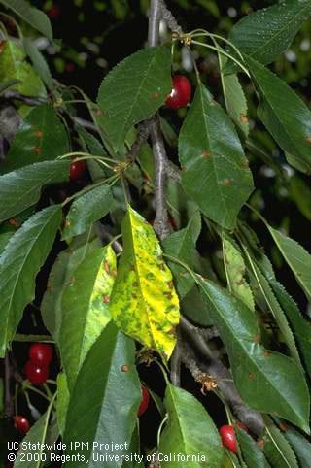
How much distance separates the camera from the yellow mottled leaf at (145, 288), in cm? Use a full sentence.
The camera sees the yellow mottled leaf at (145, 288) at a depth of 59.8 cm.
Judging by depth only, is the point at (48, 225) nearer to the viewer than the small branch at (219, 379)? (yes/no)
Yes
Distance of the red cherry at (180, 92) relative to the yellow mottled leaf at (145, 288), in cm? Reply in plain English.
Straight-line distance, the yellow mottled leaf at (145, 288) to the red cherry at (180, 92): 22.9 cm.
Estimate depth: the red cherry at (180, 92). Give it in cm. Use a full sentence.
The red cherry at (180, 92) is at a depth of 79.0 cm.
Where along the depth axis is the point at (17, 250), counting from the camera, in cm? Use a full sentence.
The estimated depth of the point at (17, 250) from the camera is 63.2 cm.
Find the real distance, not the image one, between the point at (160, 290) and the small branch at (219, 379). Give it in cm. Use a full sentence.
Taking depth into account, the point at (160, 290) and the small branch at (219, 379) are 16.9 cm apart.
